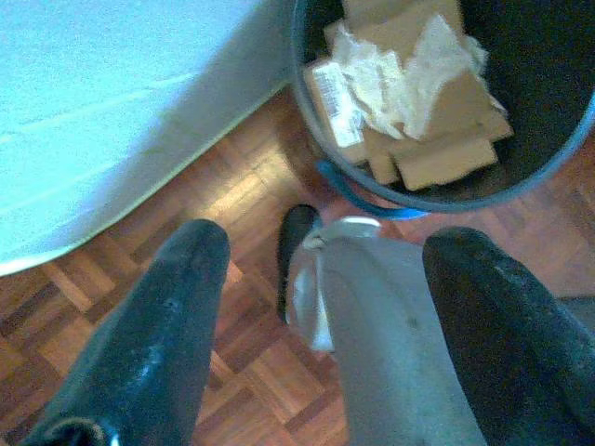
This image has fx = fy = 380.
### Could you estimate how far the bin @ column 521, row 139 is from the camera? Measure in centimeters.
Maybe 40.7 centimeters.

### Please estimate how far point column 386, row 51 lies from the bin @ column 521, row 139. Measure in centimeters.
Just about 18.1 centimeters.

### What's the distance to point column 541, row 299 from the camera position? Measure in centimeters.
I'd say 6.7 centimeters.

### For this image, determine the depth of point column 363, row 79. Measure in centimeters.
43.6 centimeters or so.

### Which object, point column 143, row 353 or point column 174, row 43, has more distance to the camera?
point column 174, row 43

